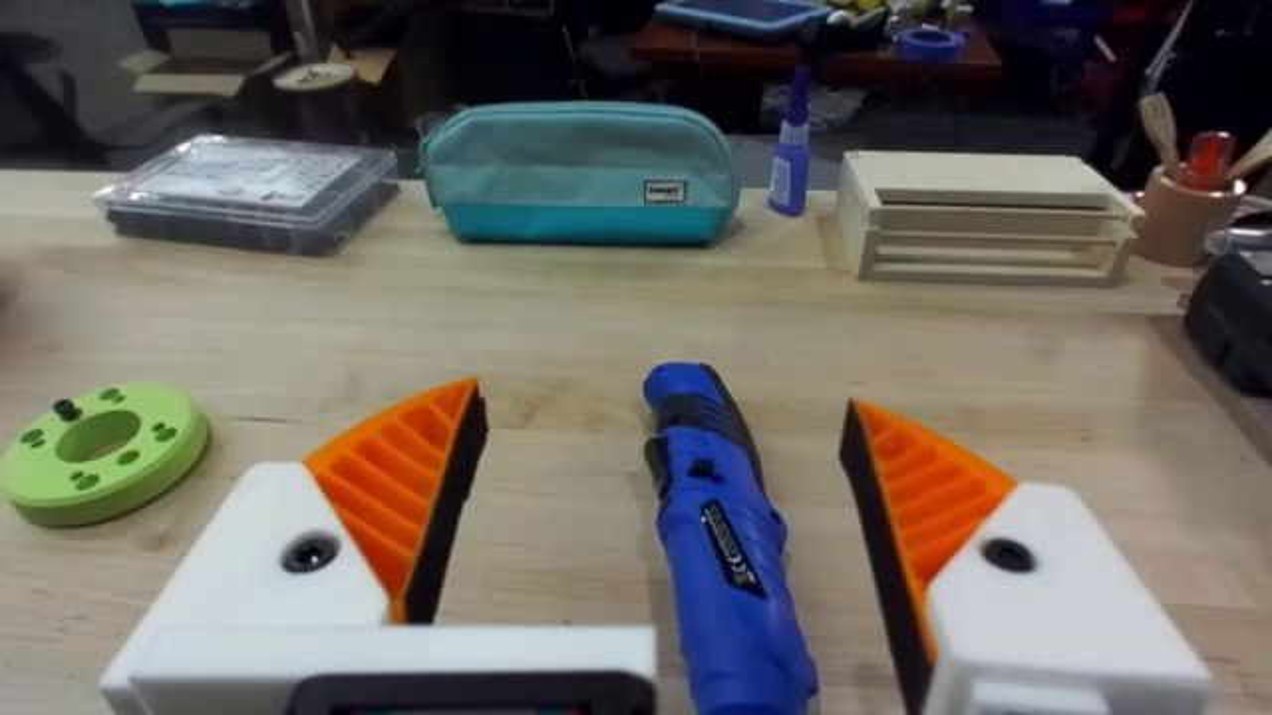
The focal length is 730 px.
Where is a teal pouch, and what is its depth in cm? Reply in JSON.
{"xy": [549, 171], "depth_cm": 55.7}
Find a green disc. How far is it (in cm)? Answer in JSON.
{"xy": [112, 445], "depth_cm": 39.3}
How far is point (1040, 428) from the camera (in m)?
0.411
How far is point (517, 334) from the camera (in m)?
0.480
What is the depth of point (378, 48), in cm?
307.2
